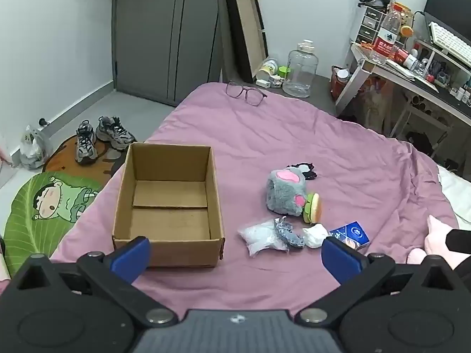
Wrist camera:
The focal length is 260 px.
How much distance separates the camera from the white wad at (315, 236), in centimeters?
43.9 centimeters

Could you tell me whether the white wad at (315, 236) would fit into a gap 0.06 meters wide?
Yes

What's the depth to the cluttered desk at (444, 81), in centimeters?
86.6 centimeters

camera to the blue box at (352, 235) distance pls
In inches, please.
17.7 inches

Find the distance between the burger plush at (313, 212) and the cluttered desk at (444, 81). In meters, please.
1.031 meters

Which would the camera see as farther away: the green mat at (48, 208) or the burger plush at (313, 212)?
The green mat

